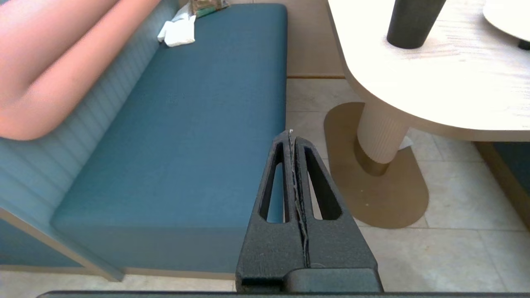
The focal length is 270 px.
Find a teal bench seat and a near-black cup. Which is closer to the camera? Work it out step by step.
Teal bench seat: at (155, 208), depth ≈ 56.0 cm
Near-black cup: at (415, 13), depth ≈ 40.6 cm
Compare the depths: 40.6 < 56.0
Answer: near-black cup
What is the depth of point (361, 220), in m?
1.024
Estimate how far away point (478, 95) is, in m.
0.369
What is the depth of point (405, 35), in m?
0.433
